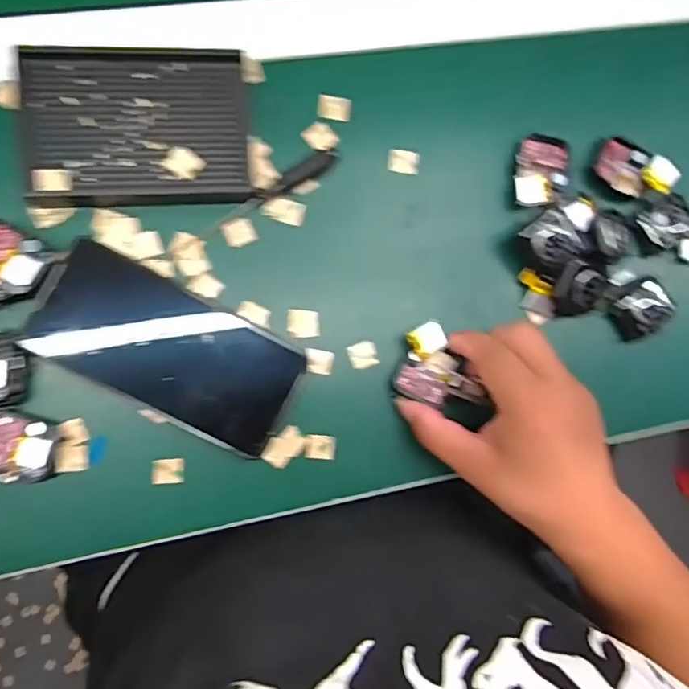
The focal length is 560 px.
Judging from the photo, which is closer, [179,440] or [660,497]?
[179,440]

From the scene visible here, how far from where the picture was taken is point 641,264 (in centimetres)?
42.4

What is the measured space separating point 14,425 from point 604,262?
39.9cm

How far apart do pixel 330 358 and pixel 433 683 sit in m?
0.194

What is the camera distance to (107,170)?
1.117 ft

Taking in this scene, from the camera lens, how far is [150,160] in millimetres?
344

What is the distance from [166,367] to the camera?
0.340 m

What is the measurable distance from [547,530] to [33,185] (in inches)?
14.53

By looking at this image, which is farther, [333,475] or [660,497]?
[660,497]

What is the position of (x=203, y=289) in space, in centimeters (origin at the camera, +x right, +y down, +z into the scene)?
(-9.1, -3.6, 35.8)

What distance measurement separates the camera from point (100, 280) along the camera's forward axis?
343 millimetres

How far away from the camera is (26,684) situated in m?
0.972

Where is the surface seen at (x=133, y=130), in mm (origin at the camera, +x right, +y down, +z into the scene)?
(-130, -132, 343)

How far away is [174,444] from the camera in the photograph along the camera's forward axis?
1.153 ft

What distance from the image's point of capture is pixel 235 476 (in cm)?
35.9

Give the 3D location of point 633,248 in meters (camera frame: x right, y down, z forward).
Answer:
(0.213, -0.070, 0.413)

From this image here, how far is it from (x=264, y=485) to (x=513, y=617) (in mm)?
166

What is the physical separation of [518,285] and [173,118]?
0.254 m

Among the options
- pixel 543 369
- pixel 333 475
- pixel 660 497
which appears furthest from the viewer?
pixel 660 497

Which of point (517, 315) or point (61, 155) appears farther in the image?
point (517, 315)

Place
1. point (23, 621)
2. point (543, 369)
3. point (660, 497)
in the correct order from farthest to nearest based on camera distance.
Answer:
point (660, 497) → point (23, 621) → point (543, 369)

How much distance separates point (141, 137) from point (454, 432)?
26.7cm

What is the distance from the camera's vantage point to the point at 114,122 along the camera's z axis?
34.2 centimetres
